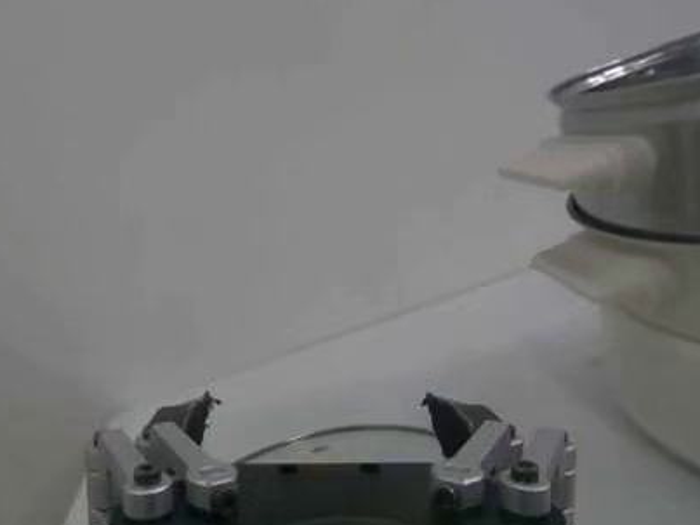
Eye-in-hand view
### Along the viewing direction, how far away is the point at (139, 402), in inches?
25.3 in.

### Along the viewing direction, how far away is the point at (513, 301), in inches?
24.7 in.

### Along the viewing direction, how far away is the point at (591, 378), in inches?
18.0 in.

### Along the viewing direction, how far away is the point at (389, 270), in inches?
26.1 in.

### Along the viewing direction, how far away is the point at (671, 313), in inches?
12.0 in.

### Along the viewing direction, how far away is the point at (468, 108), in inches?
25.0 in.

